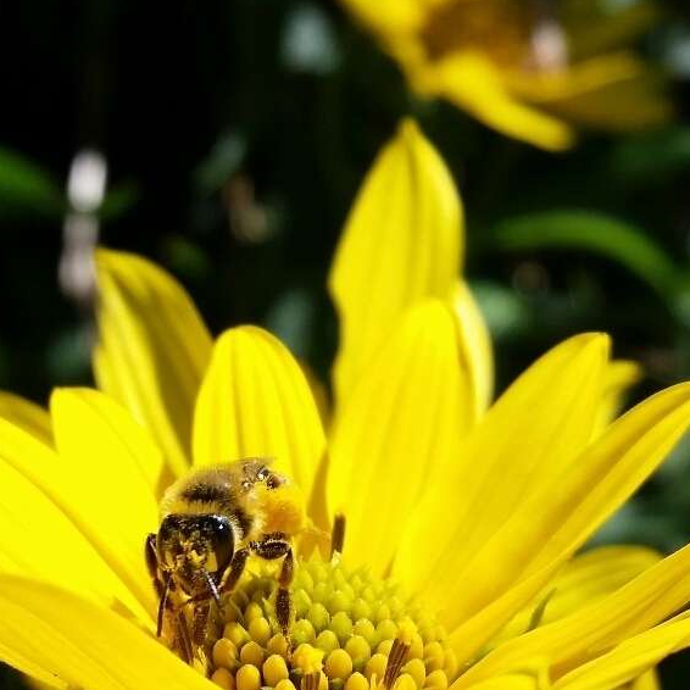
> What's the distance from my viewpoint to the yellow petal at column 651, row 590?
About 18.5 centimetres.
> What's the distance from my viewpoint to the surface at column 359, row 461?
About 23.0 centimetres.
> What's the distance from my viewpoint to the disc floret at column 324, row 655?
About 21.7 centimetres.
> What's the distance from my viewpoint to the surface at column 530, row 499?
About 21.3 centimetres.
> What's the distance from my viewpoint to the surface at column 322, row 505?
About 23.3 centimetres.
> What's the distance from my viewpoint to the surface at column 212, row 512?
About 21.4 centimetres.
